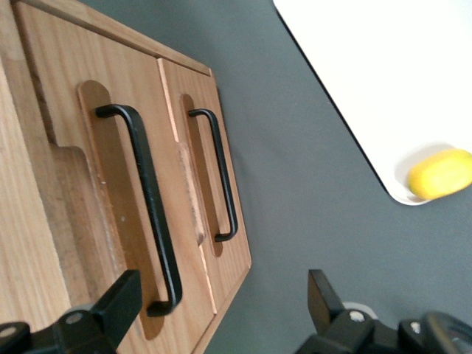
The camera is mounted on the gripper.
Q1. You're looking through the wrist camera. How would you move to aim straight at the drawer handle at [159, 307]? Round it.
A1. 5 centimeters left; 6 centimeters down

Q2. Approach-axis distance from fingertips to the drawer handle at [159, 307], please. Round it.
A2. about 6 centimeters

